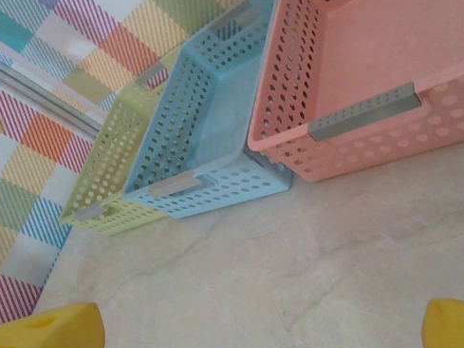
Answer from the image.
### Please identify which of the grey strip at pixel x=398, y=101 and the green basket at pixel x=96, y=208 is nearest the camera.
grey strip

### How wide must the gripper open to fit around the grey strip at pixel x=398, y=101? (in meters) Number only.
0.016

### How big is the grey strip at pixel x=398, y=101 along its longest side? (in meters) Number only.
0.078

